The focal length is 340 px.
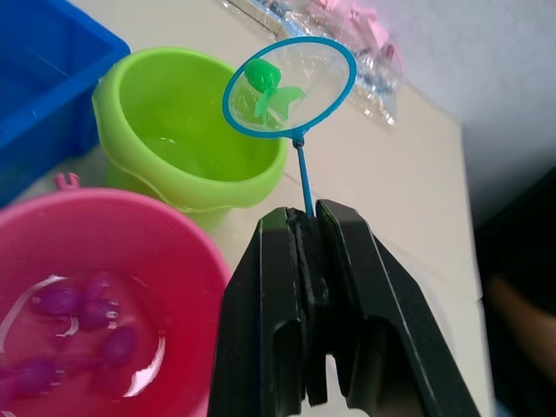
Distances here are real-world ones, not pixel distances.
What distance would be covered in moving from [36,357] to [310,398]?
0.166m

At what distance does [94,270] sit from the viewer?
0.189 m

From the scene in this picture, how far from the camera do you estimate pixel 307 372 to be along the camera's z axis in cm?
6.3

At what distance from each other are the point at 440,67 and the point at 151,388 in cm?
68.2

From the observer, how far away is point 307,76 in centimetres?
19.1

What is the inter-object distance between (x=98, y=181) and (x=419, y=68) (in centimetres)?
59.3

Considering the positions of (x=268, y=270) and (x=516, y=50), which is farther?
(x=516, y=50)

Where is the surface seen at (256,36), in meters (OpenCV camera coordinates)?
(-0.028, -0.225, 0.452)

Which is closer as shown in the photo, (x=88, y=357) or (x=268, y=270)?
(x=268, y=270)

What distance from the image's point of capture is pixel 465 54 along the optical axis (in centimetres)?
61.1

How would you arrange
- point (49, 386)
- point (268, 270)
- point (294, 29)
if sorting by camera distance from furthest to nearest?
point (294, 29) → point (49, 386) → point (268, 270)

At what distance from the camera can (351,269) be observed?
6.2 centimetres

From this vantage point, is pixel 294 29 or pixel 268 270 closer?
pixel 268 270

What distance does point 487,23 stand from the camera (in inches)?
22.32

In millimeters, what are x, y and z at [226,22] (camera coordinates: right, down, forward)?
(-66, -238, 438)

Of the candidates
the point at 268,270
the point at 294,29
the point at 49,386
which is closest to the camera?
the point at 268,270

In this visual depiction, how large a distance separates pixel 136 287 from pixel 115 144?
83 millimetres

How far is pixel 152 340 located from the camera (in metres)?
0.195

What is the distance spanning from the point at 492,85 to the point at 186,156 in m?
0.650

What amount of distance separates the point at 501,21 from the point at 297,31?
1.176ft

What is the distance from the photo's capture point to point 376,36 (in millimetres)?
567

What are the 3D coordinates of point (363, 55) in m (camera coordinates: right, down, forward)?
(0.139, -0.245, 0.550)

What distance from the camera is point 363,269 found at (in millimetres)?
62
